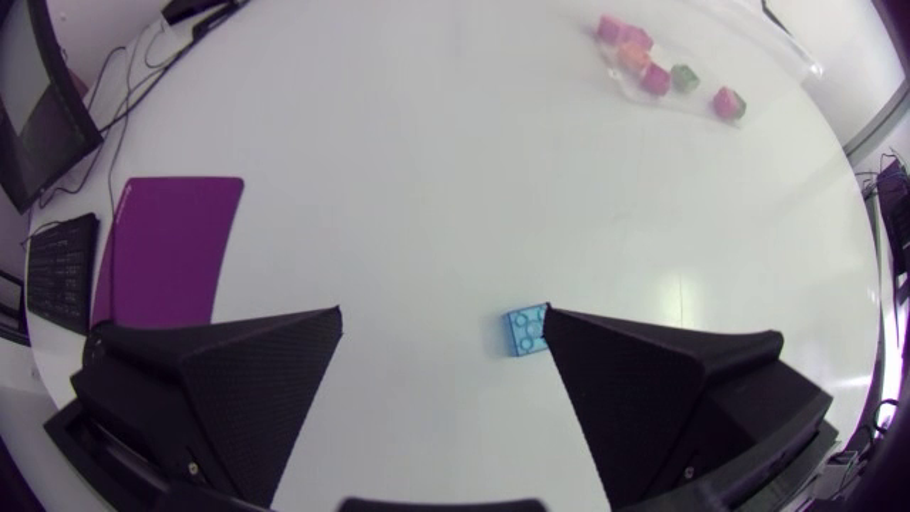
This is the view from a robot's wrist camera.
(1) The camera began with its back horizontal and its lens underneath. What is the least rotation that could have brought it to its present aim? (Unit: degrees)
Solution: around 16 degrees
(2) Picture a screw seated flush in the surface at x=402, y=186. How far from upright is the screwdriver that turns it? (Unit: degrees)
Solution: around 0 degrees
